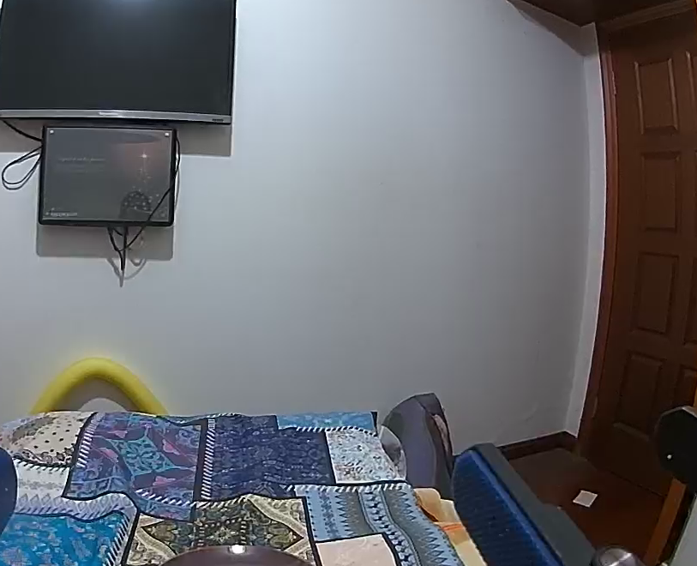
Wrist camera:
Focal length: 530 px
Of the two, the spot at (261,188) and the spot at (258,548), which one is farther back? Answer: the spot at (261,188)
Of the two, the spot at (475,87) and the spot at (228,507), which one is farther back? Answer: the spot at (475,87)
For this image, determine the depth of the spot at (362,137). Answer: 1.75 m
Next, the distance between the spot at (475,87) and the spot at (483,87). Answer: 0.05 m
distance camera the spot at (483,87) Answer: 1.96 m
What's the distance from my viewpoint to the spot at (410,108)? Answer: 1.82 m
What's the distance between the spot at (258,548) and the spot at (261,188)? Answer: 1.22 m
